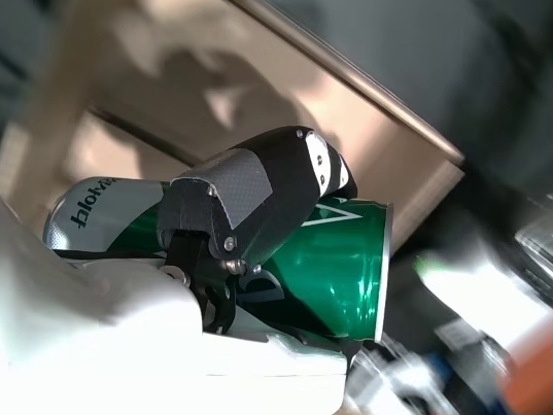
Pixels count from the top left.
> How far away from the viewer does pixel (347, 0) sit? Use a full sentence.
The z-distance from the camera to pixel (347, 0) is 10.0 inches.
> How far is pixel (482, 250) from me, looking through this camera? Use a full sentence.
The distance between the camera and pixel (482, 250) comes out to 9.8 inches.
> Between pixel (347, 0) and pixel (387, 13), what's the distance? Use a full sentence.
The segment joining pixel (347, 0) and pixel (387, 13) has a length of 1.1 inches.
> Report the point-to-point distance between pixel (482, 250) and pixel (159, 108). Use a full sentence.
Between pixel (482, 250) and pixel (159, 108), the distance is 9.1 inches.
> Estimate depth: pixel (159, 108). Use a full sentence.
The z-distance from the camera to pixel (159, 108) is 11.0 inches.
